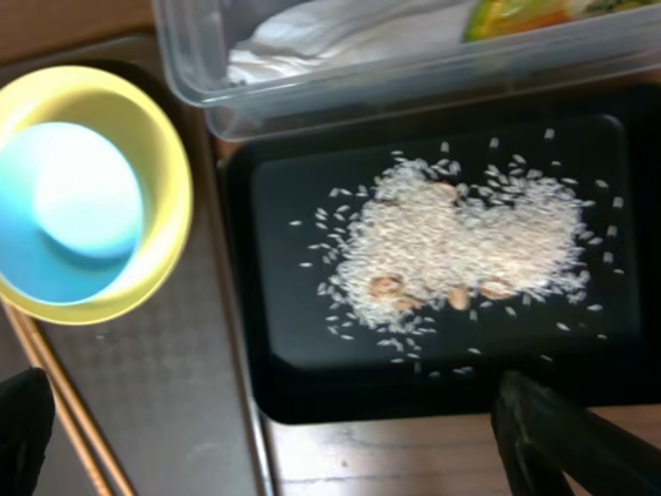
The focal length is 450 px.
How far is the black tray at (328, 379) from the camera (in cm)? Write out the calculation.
True size ≈ 20.0 cm
Edge pixels: (455, 110), (475, 411)
Size in the image = √((475 - 455)² + (411 - 110)²) = 302 px
Distance = focal length · true size / size in the image = 450 · 20.0 / 302 = 29.8 cm
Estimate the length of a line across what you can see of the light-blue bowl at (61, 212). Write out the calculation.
True size ≈ 12.2 cm
Edge pixels: (60, 123), (60, 305)
Size in the image = 305 - 123 = 182 px
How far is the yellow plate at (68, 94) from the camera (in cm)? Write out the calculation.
True size ≈ 18.8 cm
Edge pixels: (72, 66), (72, 324)
Size in the image = 324 - 66 = 258 px
Distance = focal length · true size / size in the image = 450 · 18.8 / 258 = 32.8 cm
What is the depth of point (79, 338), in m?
0.35
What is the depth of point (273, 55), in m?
0.29
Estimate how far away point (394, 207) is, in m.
0.31
